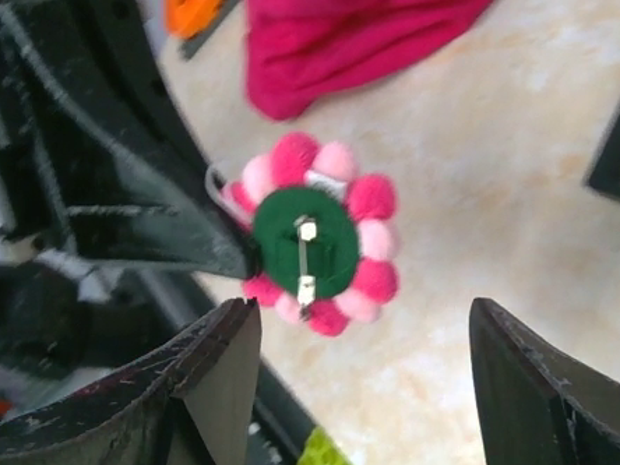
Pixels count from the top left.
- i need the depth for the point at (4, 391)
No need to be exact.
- Approximately 85 centimetres.
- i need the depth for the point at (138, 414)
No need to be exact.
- Approximately 8 centimetres.
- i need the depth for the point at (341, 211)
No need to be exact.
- Approximately 20 centimetres.
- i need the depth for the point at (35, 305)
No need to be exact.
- Approximately 51 centimetres.
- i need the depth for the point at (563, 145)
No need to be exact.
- Approximately 29 centimetres.
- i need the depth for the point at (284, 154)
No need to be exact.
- Approximately 20 centimetres.
